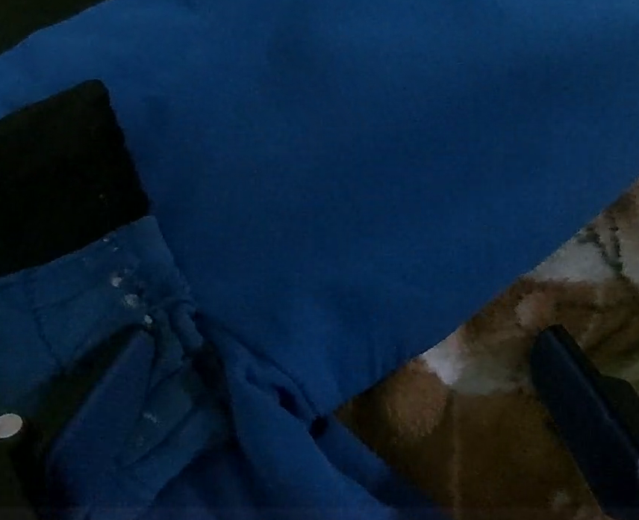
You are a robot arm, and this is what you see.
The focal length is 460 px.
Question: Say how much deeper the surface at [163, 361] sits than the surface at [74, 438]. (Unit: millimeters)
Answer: 34 mm

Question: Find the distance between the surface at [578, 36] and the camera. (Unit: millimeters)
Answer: 118 mm

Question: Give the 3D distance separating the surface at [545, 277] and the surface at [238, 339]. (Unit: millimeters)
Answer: 80 mm

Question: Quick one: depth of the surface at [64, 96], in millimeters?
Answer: 113 mm

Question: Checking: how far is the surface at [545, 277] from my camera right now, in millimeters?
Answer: 110 mm

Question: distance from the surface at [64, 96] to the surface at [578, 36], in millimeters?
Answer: 162 mm

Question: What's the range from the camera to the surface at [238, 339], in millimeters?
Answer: 107 mm

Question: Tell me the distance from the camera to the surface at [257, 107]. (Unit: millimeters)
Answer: 122 mm

